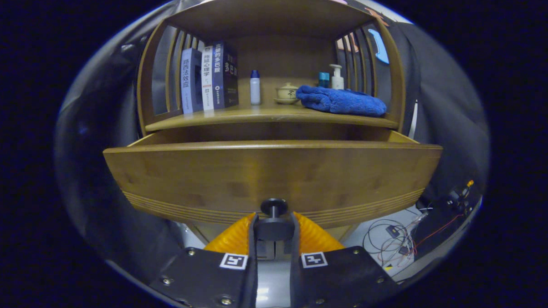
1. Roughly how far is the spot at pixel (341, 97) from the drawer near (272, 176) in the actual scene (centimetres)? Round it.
22 cm.
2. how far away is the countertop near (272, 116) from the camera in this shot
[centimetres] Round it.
23 cm.
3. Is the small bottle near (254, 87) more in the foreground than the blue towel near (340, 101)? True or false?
False.
